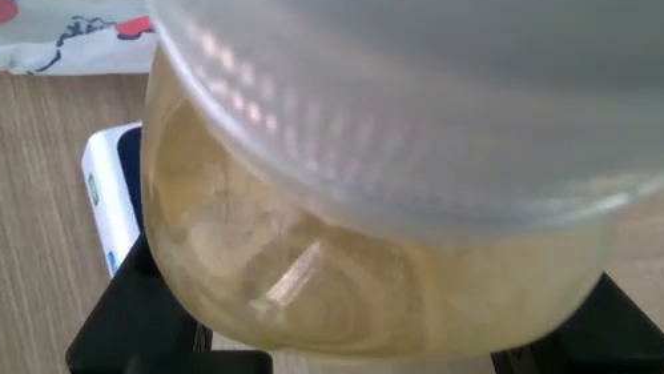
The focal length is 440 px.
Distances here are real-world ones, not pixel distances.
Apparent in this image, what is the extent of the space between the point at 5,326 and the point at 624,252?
0.419m

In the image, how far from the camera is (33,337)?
0.711 ft

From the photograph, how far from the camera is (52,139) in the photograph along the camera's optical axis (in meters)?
0.244

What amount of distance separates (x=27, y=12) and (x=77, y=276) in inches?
6.37

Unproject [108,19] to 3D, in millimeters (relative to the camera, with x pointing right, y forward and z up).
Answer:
(-144, 264, 109)

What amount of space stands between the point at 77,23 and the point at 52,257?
14.3 cm

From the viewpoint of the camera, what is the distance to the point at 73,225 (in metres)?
0.238

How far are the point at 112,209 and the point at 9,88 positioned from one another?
115 mm

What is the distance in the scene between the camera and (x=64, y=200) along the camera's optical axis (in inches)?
9.41

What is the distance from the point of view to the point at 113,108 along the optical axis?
0.266 meters

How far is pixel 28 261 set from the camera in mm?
223

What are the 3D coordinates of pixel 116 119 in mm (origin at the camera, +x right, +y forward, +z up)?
(-137, 265, 43)

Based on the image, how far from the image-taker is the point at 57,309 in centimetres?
22.5

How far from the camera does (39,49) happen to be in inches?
8.73

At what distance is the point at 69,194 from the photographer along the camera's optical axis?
241 mm

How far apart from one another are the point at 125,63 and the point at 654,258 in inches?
15.59

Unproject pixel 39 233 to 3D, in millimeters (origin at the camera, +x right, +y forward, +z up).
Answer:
(-162, 229, -26)
